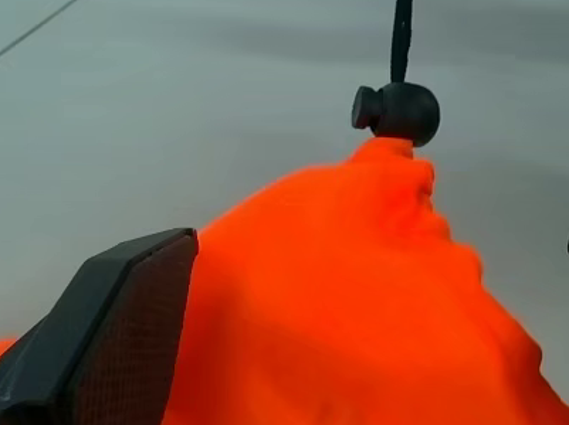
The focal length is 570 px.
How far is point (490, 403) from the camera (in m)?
0.086
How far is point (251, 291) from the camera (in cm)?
10.3
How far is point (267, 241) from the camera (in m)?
0.111
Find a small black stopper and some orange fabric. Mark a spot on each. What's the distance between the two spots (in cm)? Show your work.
Small black stopper: at (400, 109), depth ≈ 14.0 cm
Orange fabric: at (359, 400), depth ≈ 9.5 cm
Offset across the image ≈ 5.8 cm
Depth offset = 14.0 - 9.5 = 4.5 cm
Straight-line distance = √(offset across the image² + depth offset²) = √(5.8² + 4.5²) = 7.3 cm
